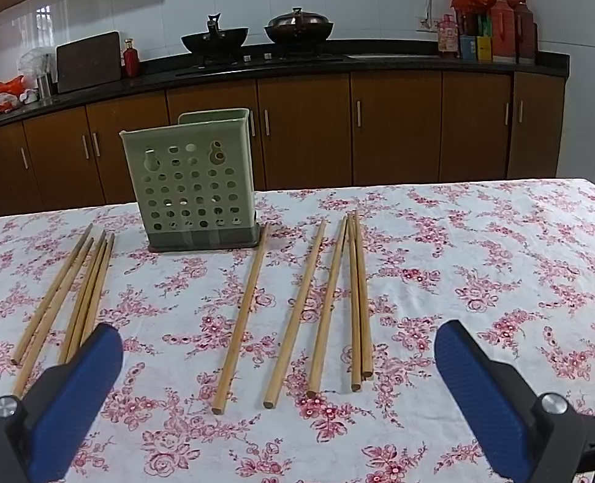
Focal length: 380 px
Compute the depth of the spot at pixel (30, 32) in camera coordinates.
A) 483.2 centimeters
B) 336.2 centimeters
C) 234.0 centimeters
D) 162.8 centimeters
D)
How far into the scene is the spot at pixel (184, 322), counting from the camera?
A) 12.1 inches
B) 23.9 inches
A)
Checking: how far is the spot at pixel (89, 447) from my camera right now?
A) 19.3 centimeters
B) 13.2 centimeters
A)
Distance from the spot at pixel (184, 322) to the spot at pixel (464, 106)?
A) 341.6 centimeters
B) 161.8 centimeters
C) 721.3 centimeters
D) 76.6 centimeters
B)
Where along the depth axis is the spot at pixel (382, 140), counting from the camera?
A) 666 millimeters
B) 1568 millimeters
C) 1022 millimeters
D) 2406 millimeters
B)
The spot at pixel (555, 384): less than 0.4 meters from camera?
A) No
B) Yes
B)
